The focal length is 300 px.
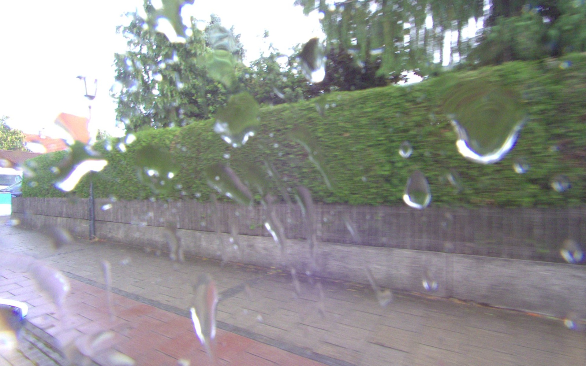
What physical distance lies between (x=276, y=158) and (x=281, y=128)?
1.50 feet

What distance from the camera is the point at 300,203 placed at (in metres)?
4.55

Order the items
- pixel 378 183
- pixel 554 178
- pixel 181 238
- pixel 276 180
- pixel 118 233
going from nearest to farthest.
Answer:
pixel 554 178, pixel 378 183, pixel 276 180, pixel 181 238, pixel 118 233

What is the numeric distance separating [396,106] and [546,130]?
4.95ft

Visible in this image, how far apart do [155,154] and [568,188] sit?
671 cm

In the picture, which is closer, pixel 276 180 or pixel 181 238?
pixel 276 180

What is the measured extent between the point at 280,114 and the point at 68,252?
5394mm

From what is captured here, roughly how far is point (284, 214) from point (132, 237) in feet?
14.1

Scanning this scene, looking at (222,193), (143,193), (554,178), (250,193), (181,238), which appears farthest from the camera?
(143,193)

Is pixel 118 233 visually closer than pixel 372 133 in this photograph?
No

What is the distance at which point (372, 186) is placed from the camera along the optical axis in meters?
3.93

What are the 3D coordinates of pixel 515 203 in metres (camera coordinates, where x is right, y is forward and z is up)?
(2.33, 3.14, -0.20)

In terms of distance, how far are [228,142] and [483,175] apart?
3816mm

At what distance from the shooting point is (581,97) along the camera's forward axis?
2834 millimetres

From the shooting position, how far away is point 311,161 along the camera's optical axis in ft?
14.3

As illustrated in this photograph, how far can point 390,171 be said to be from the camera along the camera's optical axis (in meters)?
3.81

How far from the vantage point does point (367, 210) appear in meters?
4.02

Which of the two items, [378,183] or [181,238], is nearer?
[378,183]

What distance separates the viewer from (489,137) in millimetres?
3219

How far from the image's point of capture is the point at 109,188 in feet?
24.8

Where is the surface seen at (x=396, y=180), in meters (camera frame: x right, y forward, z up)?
(1.29, 3.73, 0.03)

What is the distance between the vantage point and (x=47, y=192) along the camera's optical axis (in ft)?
33.0

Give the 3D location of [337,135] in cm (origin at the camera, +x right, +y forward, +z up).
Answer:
(62, 416, 63)
